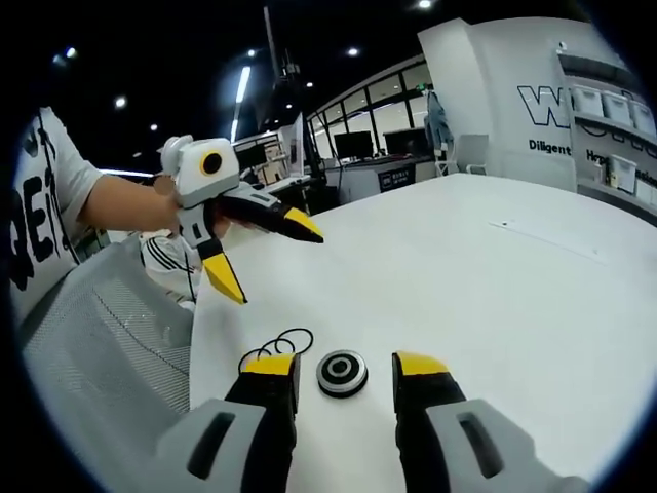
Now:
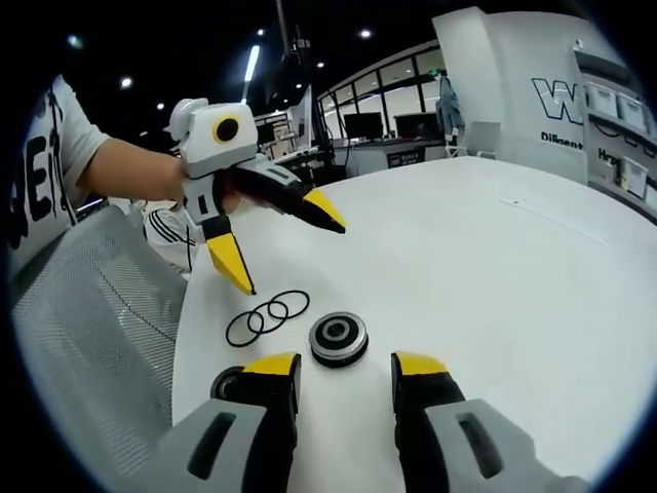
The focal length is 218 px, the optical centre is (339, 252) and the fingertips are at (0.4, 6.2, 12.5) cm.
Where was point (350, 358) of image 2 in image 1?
[352, 391]
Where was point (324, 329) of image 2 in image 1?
[329, 366]
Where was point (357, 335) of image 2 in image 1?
[358, 370]
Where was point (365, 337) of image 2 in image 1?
[365, 371]
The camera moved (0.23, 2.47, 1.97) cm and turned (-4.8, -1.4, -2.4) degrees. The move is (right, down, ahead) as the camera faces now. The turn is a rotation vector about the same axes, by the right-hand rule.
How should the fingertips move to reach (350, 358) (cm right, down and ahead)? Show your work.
In image 1: (352, 391)
Lens distortion: too large to triangulate
Depth ≈ 13.7 cm
Right of the camera ≈ 0.8 cm
Down from the camera ≈ 7.3 cm
Offset = (right, down, depth) − fingertips = (0.8, 7.3, 13.7) − (0.4, 6.2, 12.5) = (0.4, 1.1, 1.2) cm
Between the fingers? maybe
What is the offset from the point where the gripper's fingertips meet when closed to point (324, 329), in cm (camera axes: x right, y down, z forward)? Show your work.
In image 1: (329, 366)
Lens distortion: too large to triangulate
Depth ≈ 15.2 cm
Right of the camera ≈ -1.0 cm
Down from the camera ≈ 5.6 cm
Offset = (right, down, depth) − fingertips = (-1.0, 5.6, 15.2) − (0.4, 6.2, 12.5) = (-1.4, -0.6, 2.7) cm
Between the fingers? no
